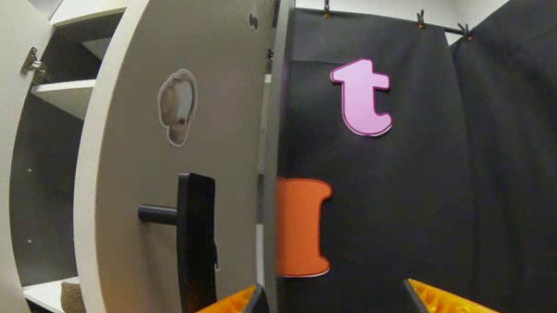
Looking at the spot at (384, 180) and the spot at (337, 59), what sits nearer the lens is the spot at (384, 180).
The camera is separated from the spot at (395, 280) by 68.4 cm.
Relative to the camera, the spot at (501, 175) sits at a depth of 67.1 cm.
